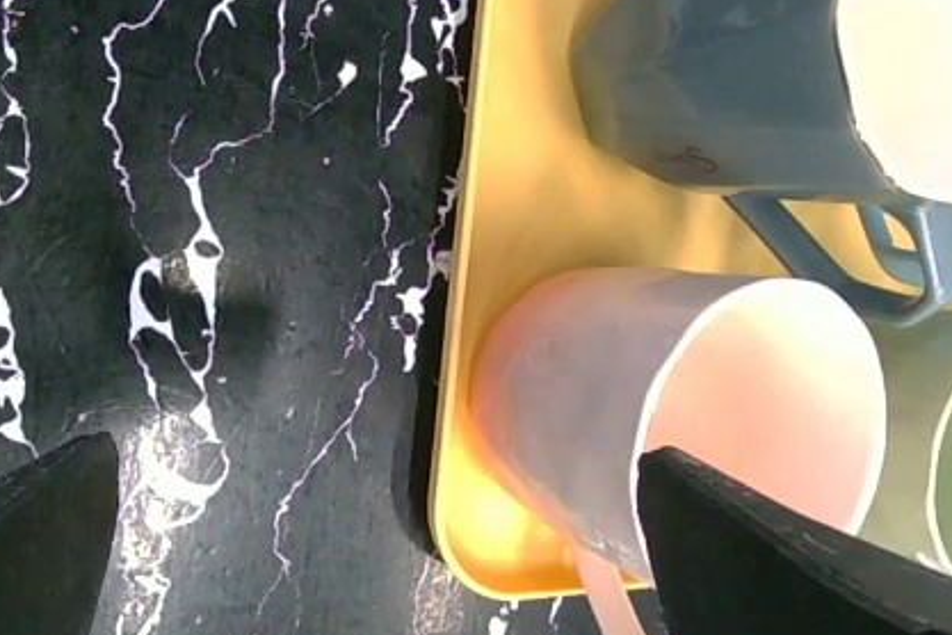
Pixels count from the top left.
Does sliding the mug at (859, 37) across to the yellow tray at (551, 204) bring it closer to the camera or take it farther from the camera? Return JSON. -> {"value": "farther"}
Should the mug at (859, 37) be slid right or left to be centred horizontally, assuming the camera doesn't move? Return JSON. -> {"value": "left"}
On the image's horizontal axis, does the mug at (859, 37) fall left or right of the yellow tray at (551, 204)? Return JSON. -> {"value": "right"}
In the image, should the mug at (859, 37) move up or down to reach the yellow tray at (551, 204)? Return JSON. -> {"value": "down"}
